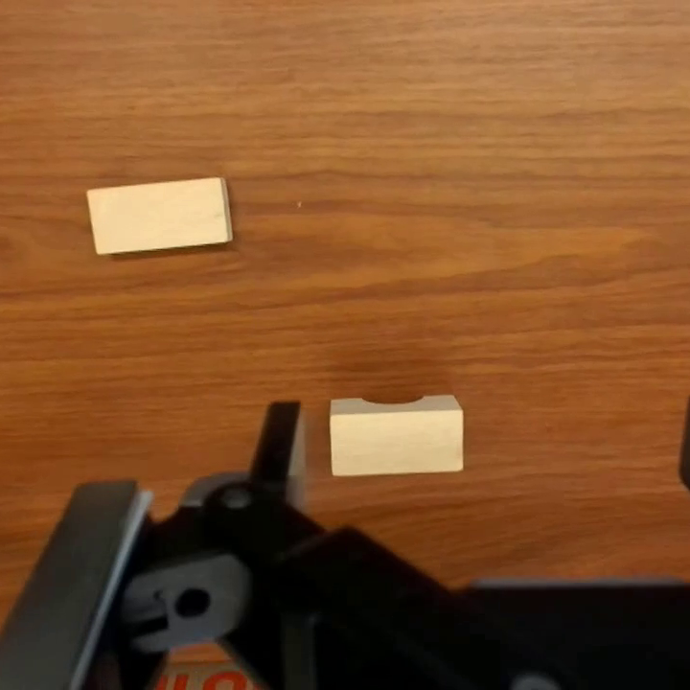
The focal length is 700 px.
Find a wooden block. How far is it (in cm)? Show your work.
Pixel: (392, 439)
Edge pixels: (331, 438), (462, 433)
Apparent size = √((462 − 331)² + (438 − 433)²) = 131 px
Actual size ≈ 6.0 cm
Depth = focal length × actual size / apparent size = 700 × 6.0 / 131 = 32.1 cm
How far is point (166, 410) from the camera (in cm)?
35.2
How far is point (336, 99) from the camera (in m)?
0.323
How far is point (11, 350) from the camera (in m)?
0.343
